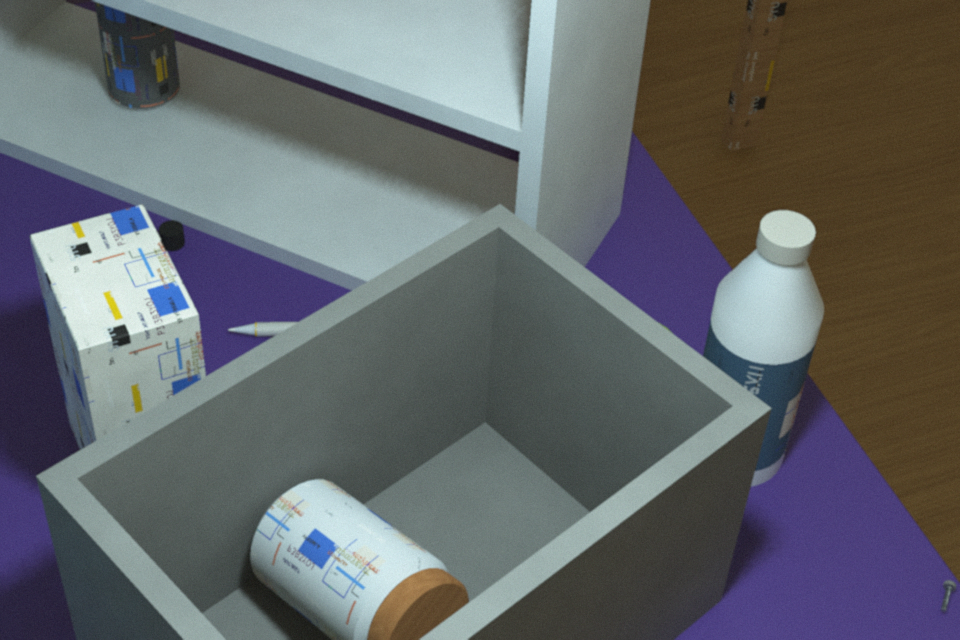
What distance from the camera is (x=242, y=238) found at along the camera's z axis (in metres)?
1.112

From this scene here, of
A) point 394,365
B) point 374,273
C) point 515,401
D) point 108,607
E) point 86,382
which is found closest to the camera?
point 108,607

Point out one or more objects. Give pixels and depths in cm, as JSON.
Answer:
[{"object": "box", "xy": [116, 320], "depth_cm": 84.2}, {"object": "cap", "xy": [172, 235], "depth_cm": 110.3}]

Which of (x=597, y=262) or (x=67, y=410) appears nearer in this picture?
(x=67, y=410)

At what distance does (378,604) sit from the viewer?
82.6 centimetres

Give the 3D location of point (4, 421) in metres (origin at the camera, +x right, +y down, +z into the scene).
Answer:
(-0.296, 0.063, 1.001)

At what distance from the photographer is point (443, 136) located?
1190mm

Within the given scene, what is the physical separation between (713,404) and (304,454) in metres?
0.228

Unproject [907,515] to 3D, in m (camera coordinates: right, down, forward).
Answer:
(0.260, 0.119, 0.980)

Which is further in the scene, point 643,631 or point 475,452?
point 475,452

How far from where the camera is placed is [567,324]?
888mm

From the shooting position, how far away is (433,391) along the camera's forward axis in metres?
0.946

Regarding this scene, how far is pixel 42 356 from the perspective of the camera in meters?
1.040

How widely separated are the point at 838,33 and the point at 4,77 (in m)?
1.792

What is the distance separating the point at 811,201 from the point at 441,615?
5.488ft

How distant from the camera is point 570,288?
0.869m

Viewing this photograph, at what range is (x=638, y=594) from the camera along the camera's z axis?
32.59 inches

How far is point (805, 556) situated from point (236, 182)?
476mm
